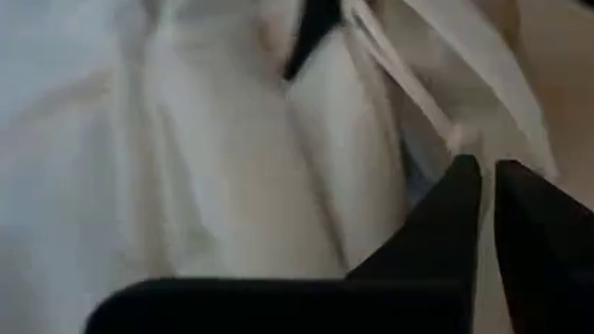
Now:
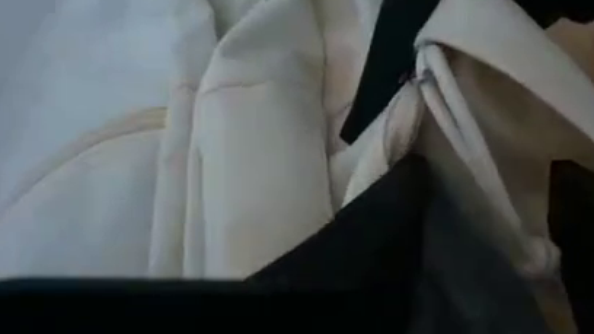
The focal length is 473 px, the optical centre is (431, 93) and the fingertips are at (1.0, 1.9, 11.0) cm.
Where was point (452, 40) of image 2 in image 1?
out of view
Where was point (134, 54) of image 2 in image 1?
[66, 32]
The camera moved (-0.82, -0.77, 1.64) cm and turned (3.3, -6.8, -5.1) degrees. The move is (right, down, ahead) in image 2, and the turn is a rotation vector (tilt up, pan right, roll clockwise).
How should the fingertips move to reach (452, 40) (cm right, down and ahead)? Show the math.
Match in image 1: out of view, so can't triangulate
Depth by eye: about 10.2 cm
Right of the camera = (x - centre x) * depth / focal length = (452 - 431) * 10.2 / 473 = 0.5 cm
Down from the camera = (y - centre y) * depth / focal length = (40 - 93) * 10.2 / 473 = -1.1 cm
Offset = (right, down, depth) - fingertips = (0.5, -1.1, 10.2) - (1.0, 1.9, 11.0) = (-0.5, -3.0, -0.8) cm
Between the fingers? no
